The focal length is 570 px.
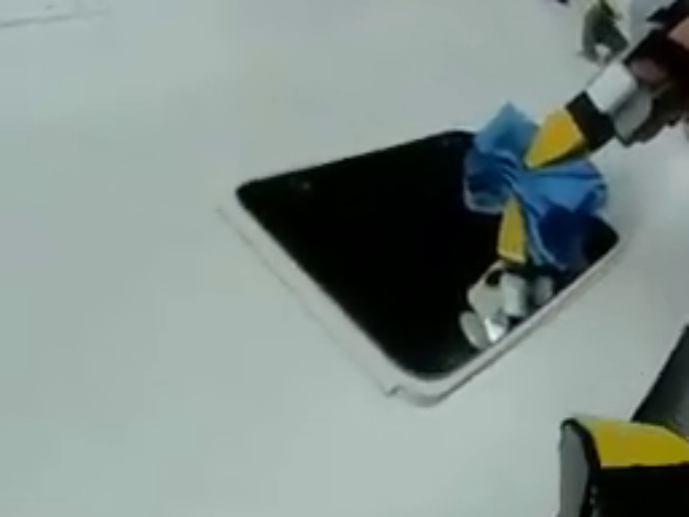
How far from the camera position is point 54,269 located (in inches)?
9.93

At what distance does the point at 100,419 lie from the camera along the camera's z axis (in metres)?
0.201

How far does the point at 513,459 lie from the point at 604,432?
0.142m

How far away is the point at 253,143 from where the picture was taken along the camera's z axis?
1.262 ft

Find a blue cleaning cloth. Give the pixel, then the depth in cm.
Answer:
[529, 175], 37.6 cm

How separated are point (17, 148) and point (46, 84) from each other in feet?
0.339

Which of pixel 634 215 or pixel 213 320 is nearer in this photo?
pixel 213 320

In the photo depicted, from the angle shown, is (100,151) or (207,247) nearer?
(207,247)

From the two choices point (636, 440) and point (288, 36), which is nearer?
point (636, 440)

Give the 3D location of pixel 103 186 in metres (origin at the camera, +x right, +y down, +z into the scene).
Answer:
(-0.140, -0.041, 0.310)

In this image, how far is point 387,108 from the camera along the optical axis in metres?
0.476

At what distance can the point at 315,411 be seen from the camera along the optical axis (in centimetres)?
23.2

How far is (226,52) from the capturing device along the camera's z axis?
1.663 feet

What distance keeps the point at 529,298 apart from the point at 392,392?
113 millimetres

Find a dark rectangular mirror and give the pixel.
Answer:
(408, 258)

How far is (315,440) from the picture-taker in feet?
0.725

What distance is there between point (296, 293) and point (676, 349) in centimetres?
24.8

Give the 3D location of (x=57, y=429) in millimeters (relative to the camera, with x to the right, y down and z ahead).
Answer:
(-106, 69, 191)

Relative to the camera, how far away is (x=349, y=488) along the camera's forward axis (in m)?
0.208
